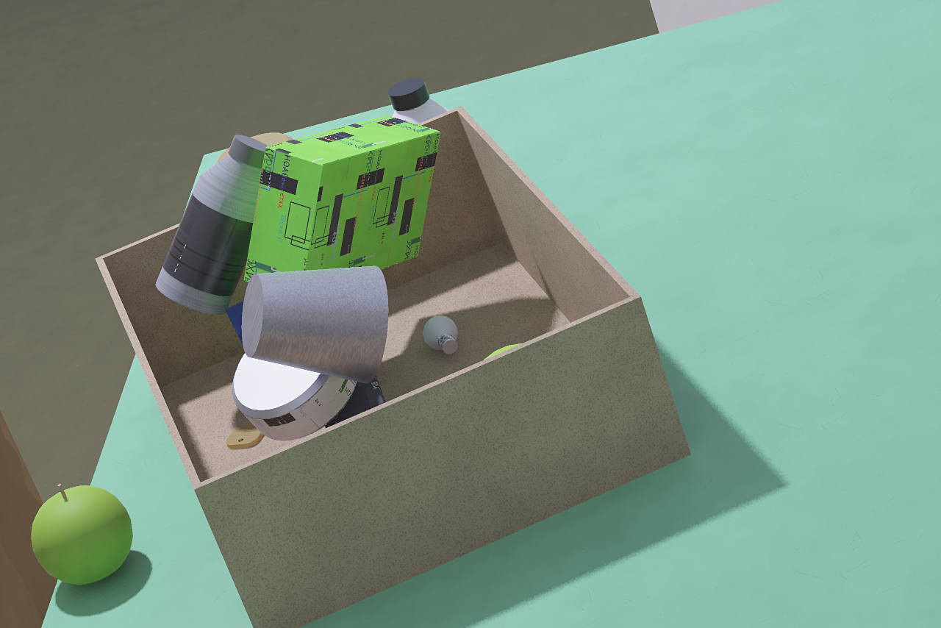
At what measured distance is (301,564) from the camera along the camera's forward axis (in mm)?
1563

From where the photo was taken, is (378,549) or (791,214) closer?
(378,549)

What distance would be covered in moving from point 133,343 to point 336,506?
0.25 m

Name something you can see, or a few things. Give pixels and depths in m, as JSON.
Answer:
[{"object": "bulb", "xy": [441, 334], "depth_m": 1.818}, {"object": "key", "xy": [244, 437], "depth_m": 1.806}]

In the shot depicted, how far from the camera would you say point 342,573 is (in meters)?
1.57

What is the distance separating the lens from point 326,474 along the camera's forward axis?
154.4 centimetres

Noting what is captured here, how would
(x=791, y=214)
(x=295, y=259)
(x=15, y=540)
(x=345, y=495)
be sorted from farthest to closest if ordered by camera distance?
(x=15, y=540) > (x=791, y=214) > (x=295, y=259) > (x=345, y=495)

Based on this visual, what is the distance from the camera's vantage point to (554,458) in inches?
62.46

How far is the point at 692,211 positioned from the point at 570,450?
380mm

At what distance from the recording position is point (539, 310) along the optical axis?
1.84 m

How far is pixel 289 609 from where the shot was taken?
157.3 centimetres

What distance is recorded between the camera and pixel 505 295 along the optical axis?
1.88m

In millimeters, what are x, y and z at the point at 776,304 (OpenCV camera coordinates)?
(213, -7, 1750)

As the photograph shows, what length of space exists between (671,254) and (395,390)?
234 millimetres

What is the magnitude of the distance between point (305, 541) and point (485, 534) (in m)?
0.12

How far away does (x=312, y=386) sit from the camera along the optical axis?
1.68 meters

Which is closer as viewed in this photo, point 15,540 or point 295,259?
point 295,259

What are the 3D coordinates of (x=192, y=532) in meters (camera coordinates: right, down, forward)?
(-0.190, 0.150, 1.724)
